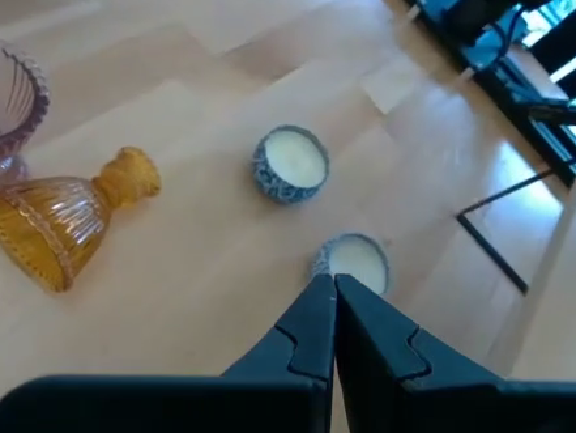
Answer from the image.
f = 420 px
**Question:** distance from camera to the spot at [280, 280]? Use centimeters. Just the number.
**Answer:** 33.2

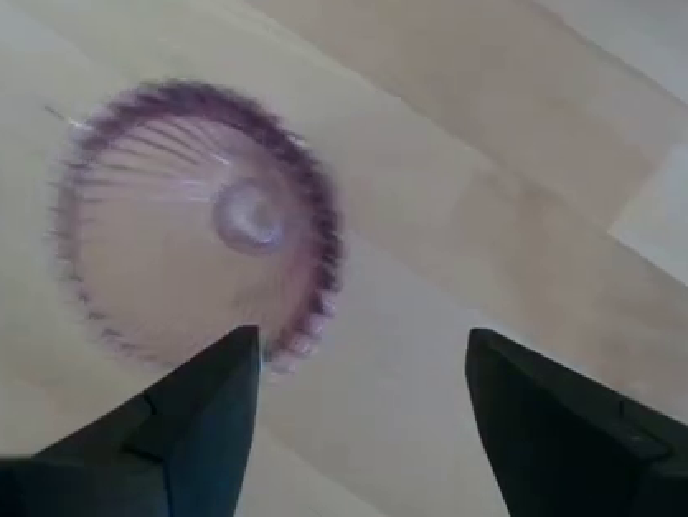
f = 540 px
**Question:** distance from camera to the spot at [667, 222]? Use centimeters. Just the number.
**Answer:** 18.5

